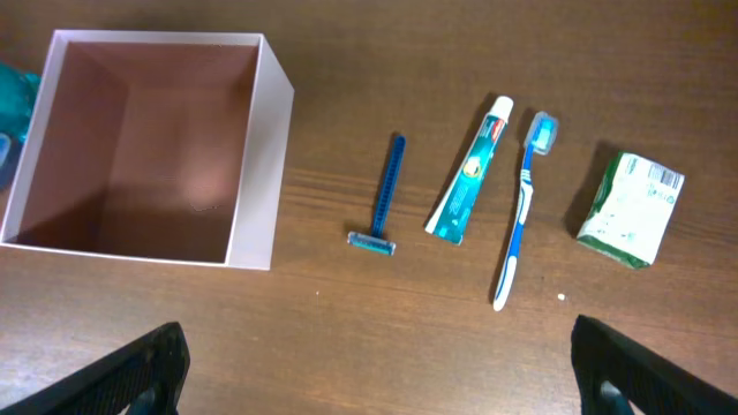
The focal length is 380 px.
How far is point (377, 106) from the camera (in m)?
0.387
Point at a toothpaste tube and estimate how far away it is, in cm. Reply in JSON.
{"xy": [446, 224], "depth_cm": 34.5}
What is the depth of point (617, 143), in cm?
35.6
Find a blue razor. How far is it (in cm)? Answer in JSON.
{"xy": [373, 242], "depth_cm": 34.2}
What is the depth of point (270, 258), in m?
0.362
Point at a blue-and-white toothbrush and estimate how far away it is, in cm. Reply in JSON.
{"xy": [544, 127], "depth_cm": 35.2}
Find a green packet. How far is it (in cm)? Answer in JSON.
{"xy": [624, 228], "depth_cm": 30.9}
